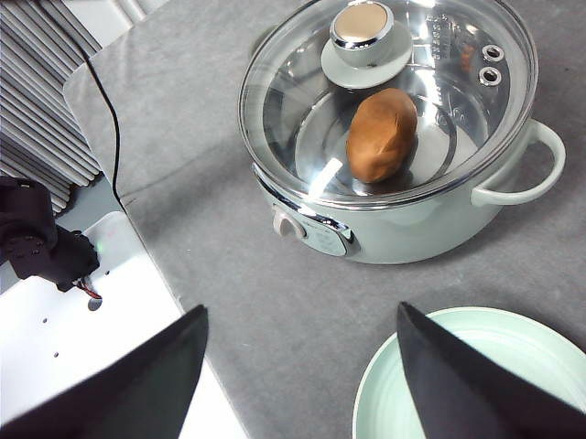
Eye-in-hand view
If the robot shifts sideways to the camera's right, does it go toward or away from the green plate located at (529, 349)?
toward
The green plate located at (529, 349) never gets reached by a sideways scan starting at the image centre if the scan goes which way, right or left?
left
